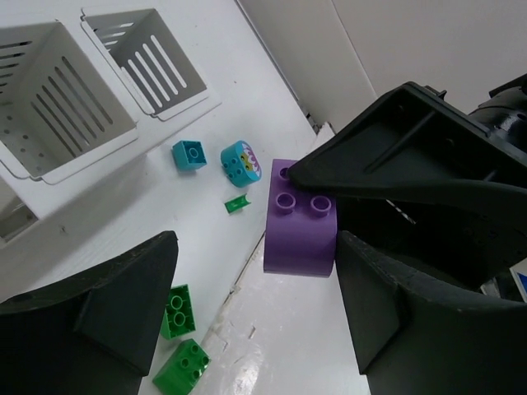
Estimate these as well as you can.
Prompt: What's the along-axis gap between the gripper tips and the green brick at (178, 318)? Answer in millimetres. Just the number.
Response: 31

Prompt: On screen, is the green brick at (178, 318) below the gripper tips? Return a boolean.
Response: true

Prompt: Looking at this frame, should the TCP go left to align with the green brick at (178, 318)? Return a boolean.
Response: true

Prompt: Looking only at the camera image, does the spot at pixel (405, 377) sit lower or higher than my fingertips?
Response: lower

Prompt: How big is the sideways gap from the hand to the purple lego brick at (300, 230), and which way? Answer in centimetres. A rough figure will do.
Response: 2 right

